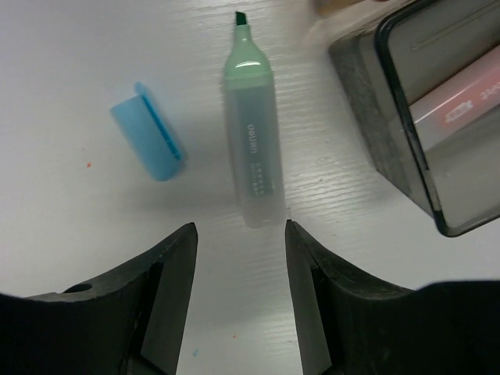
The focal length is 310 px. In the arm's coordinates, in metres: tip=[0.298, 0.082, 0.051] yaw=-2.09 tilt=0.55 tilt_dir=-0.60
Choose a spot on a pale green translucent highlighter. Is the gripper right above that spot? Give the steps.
Pale green translucent highlighter: pixel (251, 141)
Where the gripper would land: (240, 207)
Offset right in the image ≈ 0.007 m
Offset up in the image ≈ 0.038 m
Image right, in the arm's axes = (cos(yaw), sin(yaw)) = (cos(-2.09), sin(-2.09)) = (-0.496, -0.868)
Image up, in the arm's axes = (-sin(yaw), cos(yaw)) = (0.868, -0.496)
Move = offset right × image right + offset up × image up = 0.007 × (-0.496, -0.868) + 0.038 × (0.868, -0.496) = (0.030, -0.025) m
Target = tip + move = (0.298, 0.082) + (0.030, -0.025) = (0.328, 0.057) m
Distance to move = √(0.030² + (-0.025)²) = 0.039 m
Lined up (within 0.02 m)? 0.039 ≥ 0.02, so no
